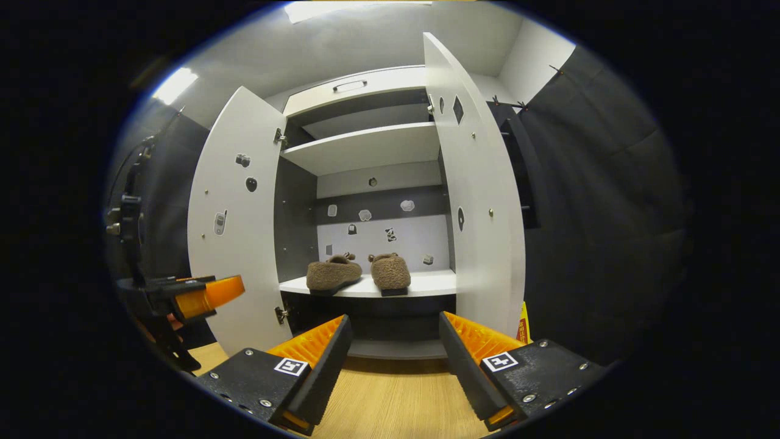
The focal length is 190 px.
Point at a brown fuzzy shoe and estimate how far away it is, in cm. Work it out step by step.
Pixel: (391, 275)
Edge pixels: (372, 276), (409, 272)
Size in pixels = √((409 − 372)² + (276 − 272)²) = 37 px
Actual size ≈ 7.6 cm
Depth = focal length × actual size ÷ size in pixels = 190 × 7.6 ÷ 37 = 39.0 cm
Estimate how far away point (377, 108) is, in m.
0.52
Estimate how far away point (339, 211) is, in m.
0.75
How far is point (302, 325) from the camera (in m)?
0.54
